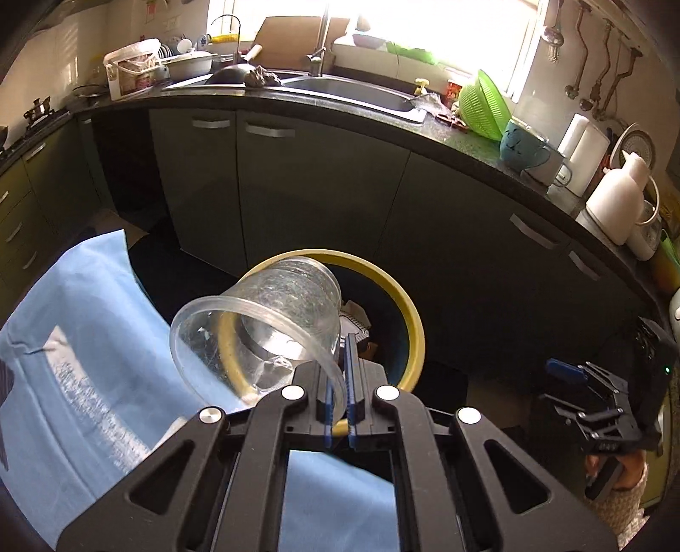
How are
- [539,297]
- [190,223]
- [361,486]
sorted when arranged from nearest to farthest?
[361,486] < [539,297] < [190,223]

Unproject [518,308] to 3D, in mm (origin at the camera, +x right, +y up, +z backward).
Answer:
(483, -80, -574)

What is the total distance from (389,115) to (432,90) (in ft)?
1.60

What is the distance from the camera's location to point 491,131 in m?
0.47

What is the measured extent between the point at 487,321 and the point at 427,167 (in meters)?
0.48

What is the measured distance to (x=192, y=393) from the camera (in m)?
0.17

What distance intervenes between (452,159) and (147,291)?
3.940ft

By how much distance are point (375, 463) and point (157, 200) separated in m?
1.27

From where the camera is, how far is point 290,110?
1.454 feet

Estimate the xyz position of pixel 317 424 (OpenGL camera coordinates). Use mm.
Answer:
(-6, -45, -71)

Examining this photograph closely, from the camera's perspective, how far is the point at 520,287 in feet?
1.74

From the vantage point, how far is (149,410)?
0.480 ft

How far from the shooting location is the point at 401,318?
0.32 m

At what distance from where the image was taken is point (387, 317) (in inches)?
13.76

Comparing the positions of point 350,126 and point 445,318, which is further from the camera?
point 445,318

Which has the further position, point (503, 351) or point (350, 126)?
point (503, 351)

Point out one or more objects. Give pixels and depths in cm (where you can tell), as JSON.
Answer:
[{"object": "yellow-rimmed blue trash bin", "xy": [414, 322], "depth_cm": 30.1}, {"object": "clear plastic cup", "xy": [272, 322]}, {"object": "sink", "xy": [352, 89], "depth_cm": 70.8}]

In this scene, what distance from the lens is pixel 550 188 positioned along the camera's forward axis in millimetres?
423
